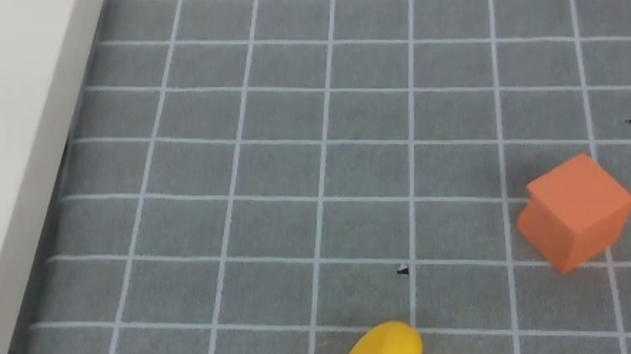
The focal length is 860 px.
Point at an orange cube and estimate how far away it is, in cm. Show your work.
Location: (578, 209)
Opposite edges: (537, 248), (608, 176)
Size in pixels = √((608 - 537)² + (248 - 176)²) = 101 px
True size ≈ 4.9 cm
Depth = focal length · true size / size in pixels = 860 · 4.9 / 101 = 41.7 cm
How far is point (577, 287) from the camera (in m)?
0.43
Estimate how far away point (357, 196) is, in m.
0.47
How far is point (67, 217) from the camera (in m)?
0.48
